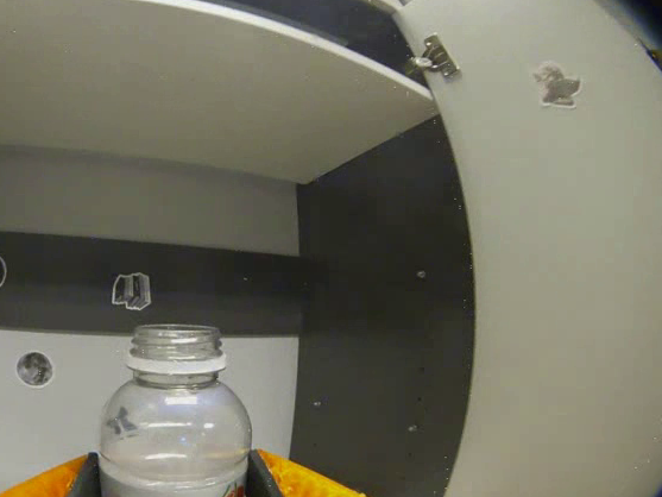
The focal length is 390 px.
- pixel (131, 98) distance to camera: 267 millimetres
- greater camera distance (pixel (309, 417), pixel (301, 186)): pixel (301, 186)
- depth at pixel (238, 81): 274 millimetres
- foreground pick, pixel (339, 419) vs pixel (233, 471): pixel (233, 471)
- 3D distance between pixel (301, 186) and pixel (339, 419): 329 millimetres
- pixel (265, 485) depth value: 108 millimetres
